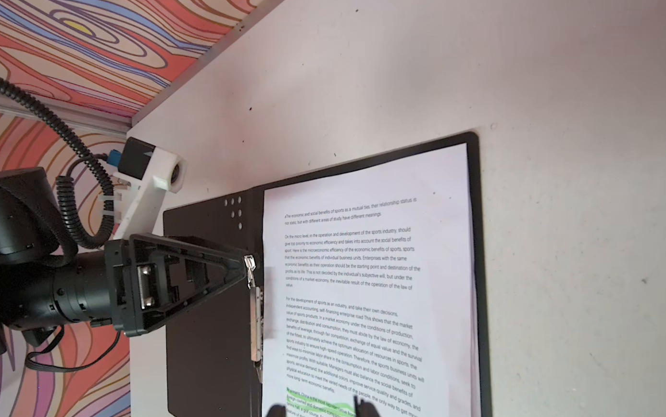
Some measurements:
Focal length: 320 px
the point at (486, 116) distance from viewpoint = 0.217 m
measured depth of the point at (17, 230) = 0.231 m
less depth (the point at (124, 84) vs the point at (219, 13)) = the point at (219, 13)
closer to viewer the point at (361, 74) vs the point at (393, 335) = the point at (393, 335)
depth of the point at (329, 147) = 0.303 m
